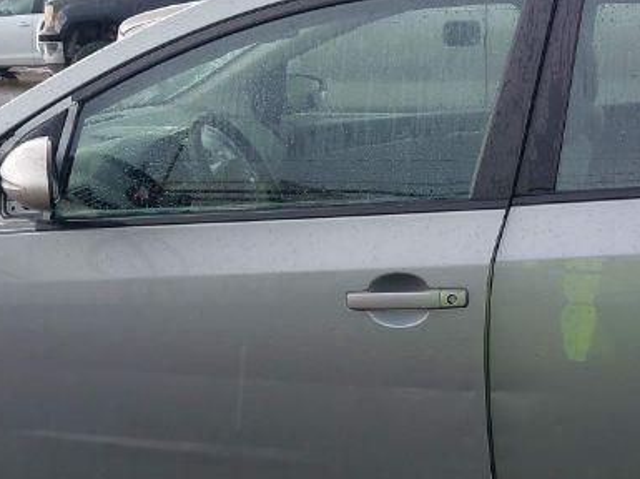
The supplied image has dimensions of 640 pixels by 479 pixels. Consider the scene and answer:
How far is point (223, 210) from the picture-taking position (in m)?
2.81

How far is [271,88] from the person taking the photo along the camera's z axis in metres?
2.84

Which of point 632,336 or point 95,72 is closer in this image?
point 632,336

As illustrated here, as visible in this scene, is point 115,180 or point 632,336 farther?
point 115,180

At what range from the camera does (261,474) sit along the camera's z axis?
2812 millimetres

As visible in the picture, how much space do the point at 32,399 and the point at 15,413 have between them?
0.22ft

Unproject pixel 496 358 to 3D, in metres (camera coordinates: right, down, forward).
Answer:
(0.40, 0.27, 2.53)

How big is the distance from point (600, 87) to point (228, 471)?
1.30m

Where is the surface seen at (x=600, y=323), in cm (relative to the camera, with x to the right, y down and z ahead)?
(62, 18, 247)

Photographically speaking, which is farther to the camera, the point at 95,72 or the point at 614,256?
the point at 95,72

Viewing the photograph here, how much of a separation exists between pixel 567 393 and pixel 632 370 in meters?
0.15

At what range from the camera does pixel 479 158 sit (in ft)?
8.67

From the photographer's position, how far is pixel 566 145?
2592 millimetres

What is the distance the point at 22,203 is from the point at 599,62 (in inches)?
55.3

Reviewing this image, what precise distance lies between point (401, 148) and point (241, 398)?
0.71 m

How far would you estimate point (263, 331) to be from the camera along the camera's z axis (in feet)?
8.84

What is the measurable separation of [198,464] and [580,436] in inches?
37.9

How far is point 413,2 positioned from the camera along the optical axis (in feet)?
9.05

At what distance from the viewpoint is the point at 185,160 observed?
9.41ft

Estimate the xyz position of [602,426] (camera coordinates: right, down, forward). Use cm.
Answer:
(64, 42, 251)

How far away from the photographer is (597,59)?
2616mm
